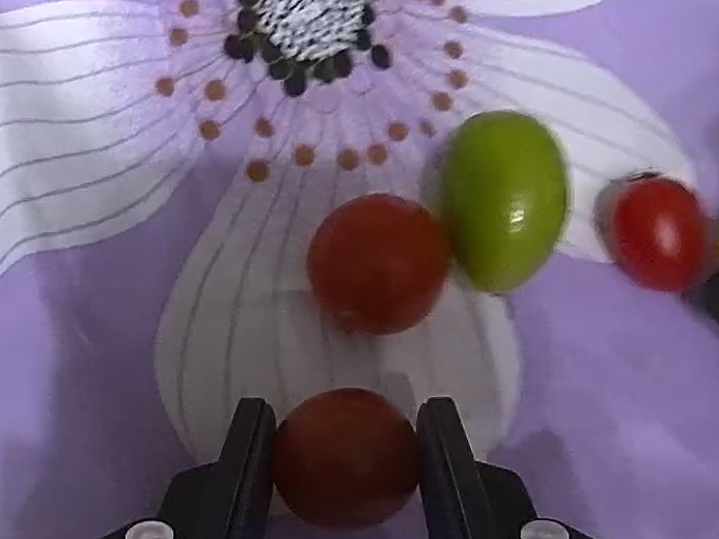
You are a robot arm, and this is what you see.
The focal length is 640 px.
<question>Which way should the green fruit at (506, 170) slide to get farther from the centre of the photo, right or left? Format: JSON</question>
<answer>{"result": "right"}</answer>
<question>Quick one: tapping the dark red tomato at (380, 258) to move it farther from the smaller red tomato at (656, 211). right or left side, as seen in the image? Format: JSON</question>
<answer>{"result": "right"}</answer>
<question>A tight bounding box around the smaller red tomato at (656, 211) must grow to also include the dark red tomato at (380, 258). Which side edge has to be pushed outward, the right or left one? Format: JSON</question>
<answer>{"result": "left"}</answer>
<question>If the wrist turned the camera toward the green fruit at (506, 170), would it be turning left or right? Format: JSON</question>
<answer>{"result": "right"}</answer>
